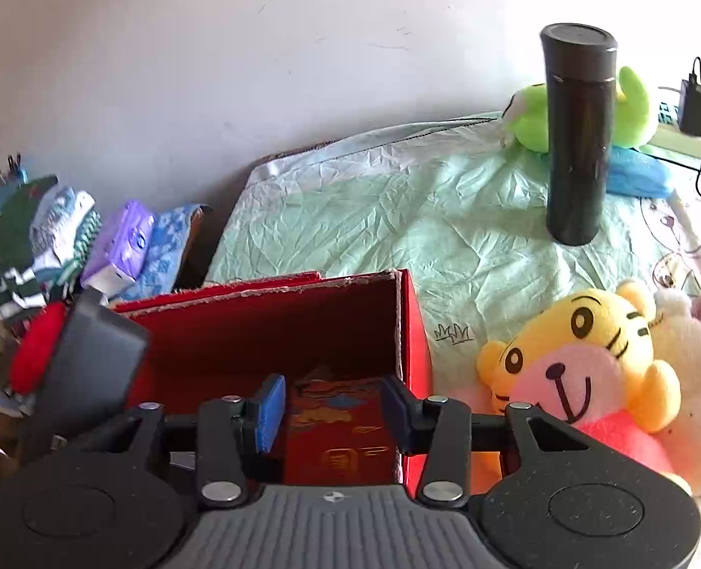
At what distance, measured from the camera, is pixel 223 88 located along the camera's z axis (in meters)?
0.507

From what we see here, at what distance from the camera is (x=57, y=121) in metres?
0.535

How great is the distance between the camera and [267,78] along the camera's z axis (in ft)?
1.612

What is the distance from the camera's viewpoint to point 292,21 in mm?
415

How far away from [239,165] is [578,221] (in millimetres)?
548

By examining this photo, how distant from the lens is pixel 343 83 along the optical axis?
49.0cm

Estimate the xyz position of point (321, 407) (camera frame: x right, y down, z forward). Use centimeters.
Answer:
(-2.1, 9.0, 26.5)

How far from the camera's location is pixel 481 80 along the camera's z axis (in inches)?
18.00

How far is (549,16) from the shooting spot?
0.354 metres

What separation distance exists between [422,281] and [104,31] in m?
0.609

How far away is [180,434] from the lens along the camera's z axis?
79 millimetres

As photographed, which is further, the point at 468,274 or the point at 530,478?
the point at 468,274

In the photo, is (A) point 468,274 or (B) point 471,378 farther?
(A) point 468,274

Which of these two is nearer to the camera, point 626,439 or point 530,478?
point 530,478

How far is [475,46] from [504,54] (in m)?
0.045

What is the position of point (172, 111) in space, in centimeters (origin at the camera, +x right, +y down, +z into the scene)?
(-29.8, -29.5, 53.9)

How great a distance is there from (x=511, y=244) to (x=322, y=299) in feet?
0.721
